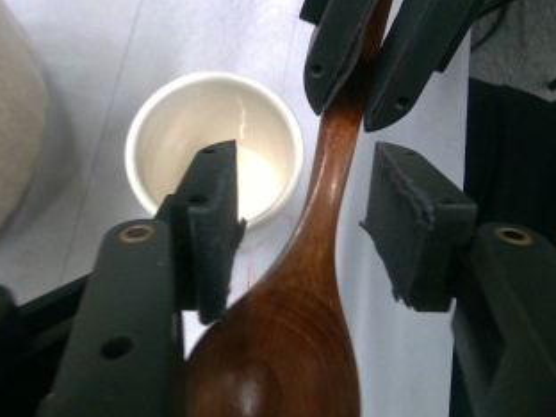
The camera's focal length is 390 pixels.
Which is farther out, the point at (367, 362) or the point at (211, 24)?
The point at (211, 24)
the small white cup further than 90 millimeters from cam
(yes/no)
Yes
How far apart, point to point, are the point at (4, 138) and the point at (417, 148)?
Approximately 199 millimeters
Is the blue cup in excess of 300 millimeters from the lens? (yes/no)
No blue cup visible
